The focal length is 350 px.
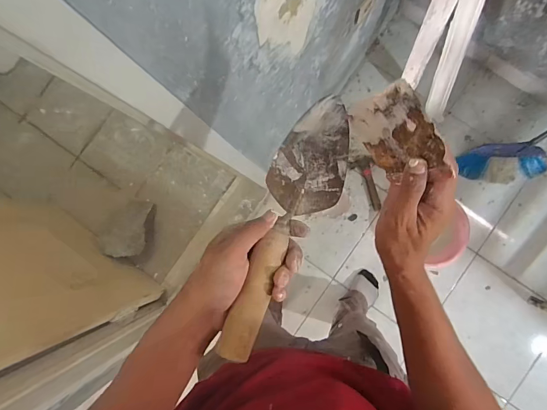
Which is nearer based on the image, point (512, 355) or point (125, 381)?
point (125, 381)

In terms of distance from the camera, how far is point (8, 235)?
1.132m

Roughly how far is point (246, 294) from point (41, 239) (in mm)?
1157

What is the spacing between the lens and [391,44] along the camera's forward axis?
4.620 ft

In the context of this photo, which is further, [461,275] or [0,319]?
[461,275]

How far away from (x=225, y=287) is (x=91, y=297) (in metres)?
1.020

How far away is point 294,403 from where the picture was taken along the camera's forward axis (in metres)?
0.370

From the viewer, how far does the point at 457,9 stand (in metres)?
0.938

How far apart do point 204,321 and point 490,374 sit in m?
1.443

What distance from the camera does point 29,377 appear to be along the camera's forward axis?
2.573 ft

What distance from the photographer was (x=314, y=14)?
2.192ft

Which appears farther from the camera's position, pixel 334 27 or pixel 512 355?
pixel 512 355

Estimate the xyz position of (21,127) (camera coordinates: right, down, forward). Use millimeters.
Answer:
(-1063, -329, 1597)

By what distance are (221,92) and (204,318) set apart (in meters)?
0.352

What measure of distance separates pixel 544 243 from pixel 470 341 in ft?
1.581

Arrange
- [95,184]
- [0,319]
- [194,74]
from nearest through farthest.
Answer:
[194,74], [0,319], [95,184]

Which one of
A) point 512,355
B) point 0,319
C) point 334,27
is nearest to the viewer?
point 334,27

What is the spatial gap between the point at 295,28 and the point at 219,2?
0.268 m

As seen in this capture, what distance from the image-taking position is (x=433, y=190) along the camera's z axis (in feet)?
1.044

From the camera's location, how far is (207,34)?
0.427 metres

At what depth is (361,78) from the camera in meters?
1.410

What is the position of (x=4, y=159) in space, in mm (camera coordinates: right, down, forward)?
(-1129, -192, 1595)

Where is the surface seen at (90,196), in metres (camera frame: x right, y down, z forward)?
(-0.750, -0.033, 1.525)
